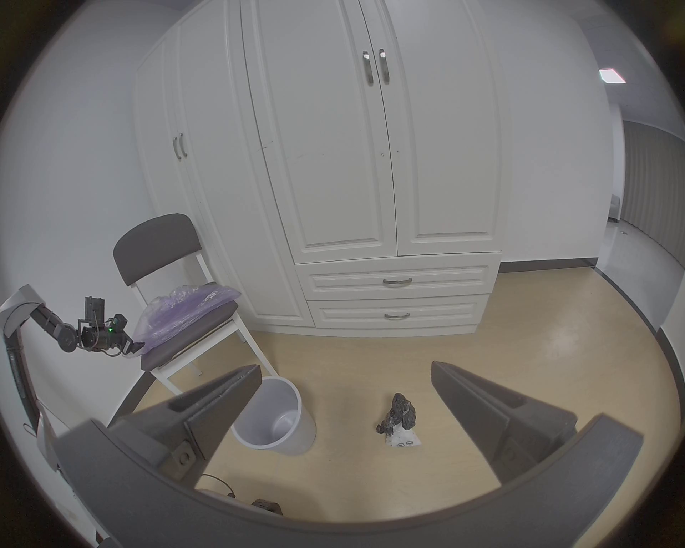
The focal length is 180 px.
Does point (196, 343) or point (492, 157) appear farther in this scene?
point (196, 343)

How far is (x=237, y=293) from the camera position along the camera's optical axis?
1.978 feet

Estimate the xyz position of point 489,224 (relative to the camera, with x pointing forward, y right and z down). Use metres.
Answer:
(0.509, 0.494, -0.167)

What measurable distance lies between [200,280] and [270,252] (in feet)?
1.869

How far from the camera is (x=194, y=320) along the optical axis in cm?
47.6

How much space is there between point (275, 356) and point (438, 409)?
778 mm

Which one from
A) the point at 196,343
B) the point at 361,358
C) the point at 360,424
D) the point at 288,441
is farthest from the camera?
the point at 361,358

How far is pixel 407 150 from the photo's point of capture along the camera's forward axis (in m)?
0.454

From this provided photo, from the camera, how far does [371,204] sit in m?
0.560

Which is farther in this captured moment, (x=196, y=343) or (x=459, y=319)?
(x=459, y=319)

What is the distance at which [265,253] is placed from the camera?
72.8cm

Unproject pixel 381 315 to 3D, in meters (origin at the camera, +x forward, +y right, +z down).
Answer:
(0.792, 0.173, 0.178)

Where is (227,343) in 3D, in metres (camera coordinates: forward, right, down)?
(0.991, -0.714, 0.428)

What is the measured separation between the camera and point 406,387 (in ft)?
2.097

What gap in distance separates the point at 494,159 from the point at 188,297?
1.162 metres

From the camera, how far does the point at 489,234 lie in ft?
1.721

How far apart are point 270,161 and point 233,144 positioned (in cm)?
17.0

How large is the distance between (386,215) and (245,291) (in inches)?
29.86

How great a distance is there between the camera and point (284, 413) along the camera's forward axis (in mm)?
590

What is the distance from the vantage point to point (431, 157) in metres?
0.451

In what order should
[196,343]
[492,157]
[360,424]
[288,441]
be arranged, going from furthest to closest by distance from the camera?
[360,424] → [196,343] → [492,157] → [288,441]

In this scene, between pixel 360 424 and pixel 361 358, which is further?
pixel 361 358

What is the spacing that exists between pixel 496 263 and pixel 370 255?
0.479 m
